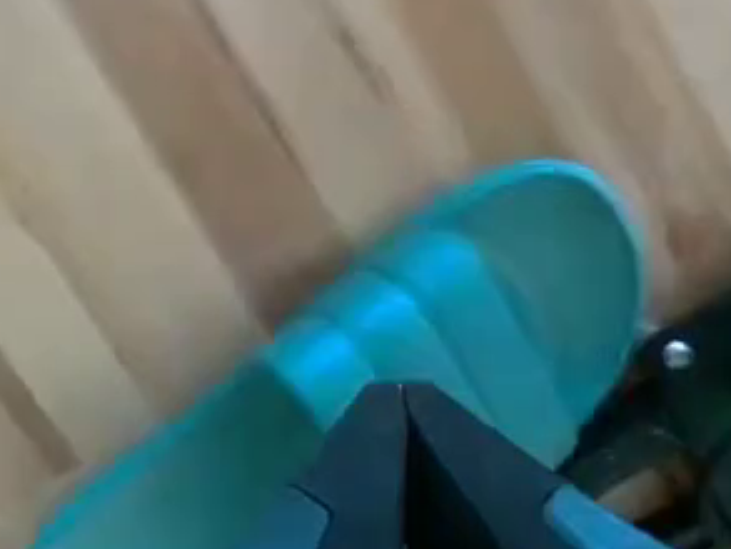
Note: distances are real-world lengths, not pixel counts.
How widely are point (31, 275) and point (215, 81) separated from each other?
9.8cm

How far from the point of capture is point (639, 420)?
0.983 ft

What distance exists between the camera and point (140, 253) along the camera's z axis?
29.3 centimetres

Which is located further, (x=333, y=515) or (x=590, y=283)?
(x=590, y=283)

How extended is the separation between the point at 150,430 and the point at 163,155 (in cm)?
10.4

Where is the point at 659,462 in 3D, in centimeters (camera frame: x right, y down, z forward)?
(10.9, 7.0, 30.7)

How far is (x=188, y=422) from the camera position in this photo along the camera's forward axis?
0.938 ft

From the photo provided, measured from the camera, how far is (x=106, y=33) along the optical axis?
0.905ft

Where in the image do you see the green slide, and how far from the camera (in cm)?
(445, 328), 25.5 cm

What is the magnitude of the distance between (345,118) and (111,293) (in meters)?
0.11

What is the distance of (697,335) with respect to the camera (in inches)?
11.66

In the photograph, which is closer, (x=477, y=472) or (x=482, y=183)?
(x=477, y=472)

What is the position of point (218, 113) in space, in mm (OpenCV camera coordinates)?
(-53, -57, 286)

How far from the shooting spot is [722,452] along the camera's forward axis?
30.4 cm

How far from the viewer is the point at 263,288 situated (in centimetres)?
30.0

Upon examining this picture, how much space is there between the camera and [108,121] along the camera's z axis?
0.28m

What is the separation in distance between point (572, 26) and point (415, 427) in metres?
0.24

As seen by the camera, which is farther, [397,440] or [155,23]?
[155,23]
